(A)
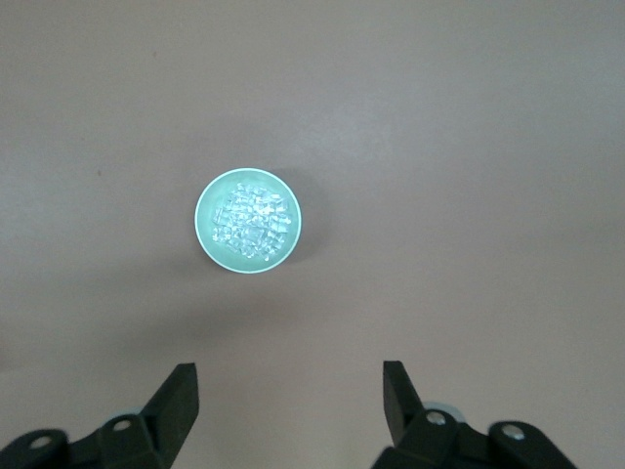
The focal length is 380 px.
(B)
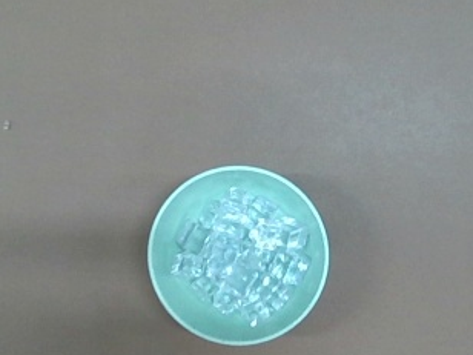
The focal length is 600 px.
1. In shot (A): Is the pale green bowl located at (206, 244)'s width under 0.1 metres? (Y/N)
N.
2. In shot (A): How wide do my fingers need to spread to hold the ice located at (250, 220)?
About 0.094 metres.
